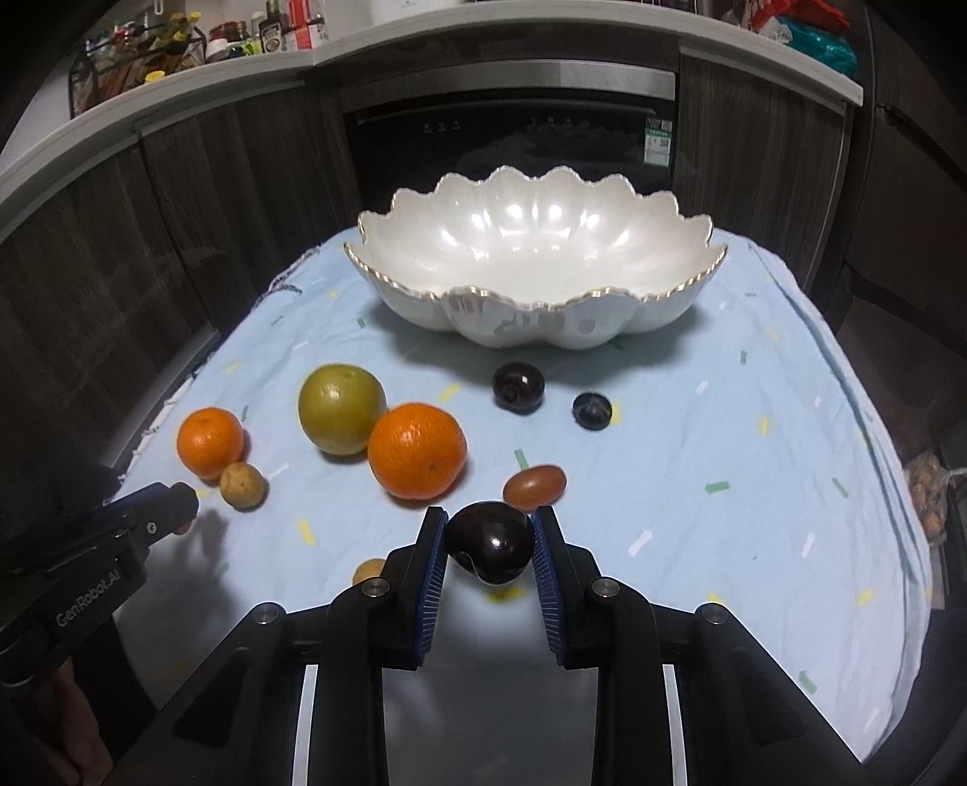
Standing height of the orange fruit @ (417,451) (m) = 0.035
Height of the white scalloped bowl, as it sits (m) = 0.064
